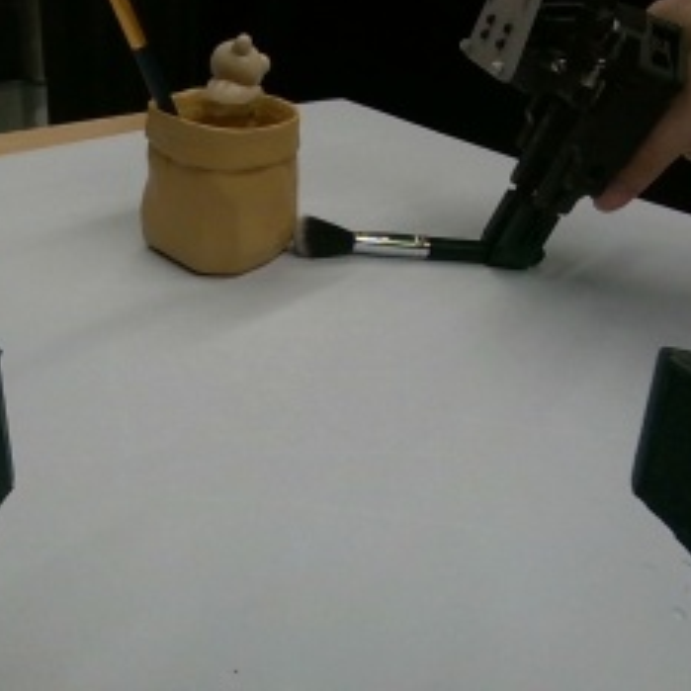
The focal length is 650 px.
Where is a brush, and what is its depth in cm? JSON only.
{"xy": [327, 238], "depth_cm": 36.5}
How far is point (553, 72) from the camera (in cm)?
30.8
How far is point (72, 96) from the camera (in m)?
1.874
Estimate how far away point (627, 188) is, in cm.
33.1
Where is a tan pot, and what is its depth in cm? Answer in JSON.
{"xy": [220, 179], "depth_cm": 30.1}
